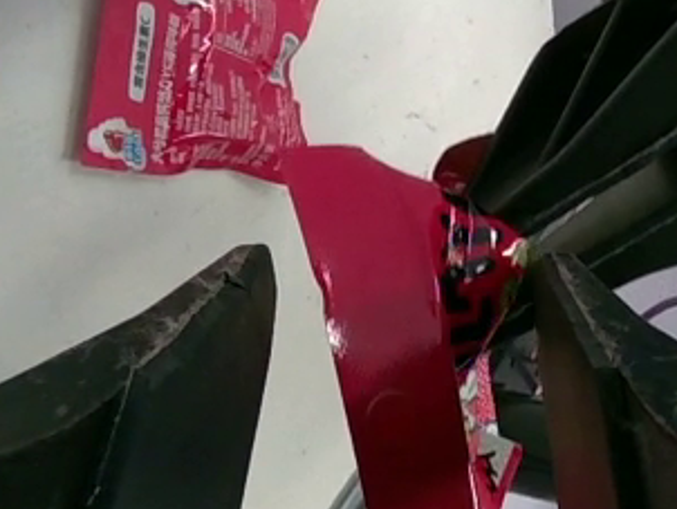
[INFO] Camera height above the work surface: 0.212 m
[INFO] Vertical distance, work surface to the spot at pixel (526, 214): 0.159 m
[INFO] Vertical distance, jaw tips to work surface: 0.144 m
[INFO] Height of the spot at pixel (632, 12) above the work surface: 0.173 m
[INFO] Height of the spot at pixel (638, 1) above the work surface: 0.174 m
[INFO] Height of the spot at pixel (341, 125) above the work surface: 0.000 m
